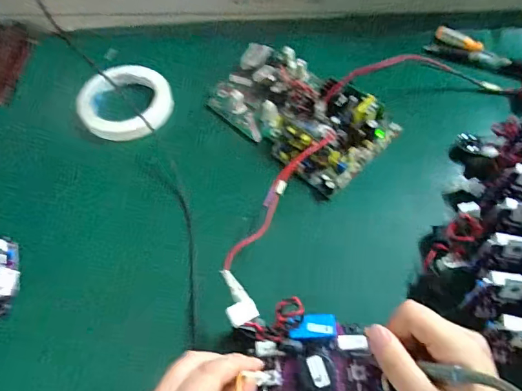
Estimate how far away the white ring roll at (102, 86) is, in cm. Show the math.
Edges: (75, 103), (174, 103)
True size across the view ≈ 11.4 cm
Apparent size = 174 − 75 = 99 px
Focal length ≈ 430 px
Distance from the camera = focal length × true size ÷ apparent size = 430 × 11.4 ÷ 99 = 49.5 cm
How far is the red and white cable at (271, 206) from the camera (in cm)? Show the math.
Edges: (314, 142), (235, 327)
True size across the view ≈ 17.8 cm
Apparent size = √((314 − 235)² + (327 − 142)²) = 201 px
Distance from the camera = focal length × true size ÷ apparent size = 430 × 17.8 ÷ 201 = 38.1 cm
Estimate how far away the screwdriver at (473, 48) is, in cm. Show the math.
Edges: (436, 30), (507, 65)
True size across the view ≈ 9.8 cm
Apparent size = √((507 − 436)² + (65 − 30)²) = 79 px
Distance from the camera = focal length × true size ÷ apparent size = 430 × 9.8 ÷ 79 = 53.3 cm
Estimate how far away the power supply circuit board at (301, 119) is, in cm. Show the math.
Edges: (239, 58), (368, 162)
True size across the view ≈ 18.3 cm
Apparent size = √((368 − 239)² + (162 − 58)²) = 166 px
Distance from the camera = focal length × true size ÷ apparent size = 430 × 18.3 ÷ 166 = 47.4 cm
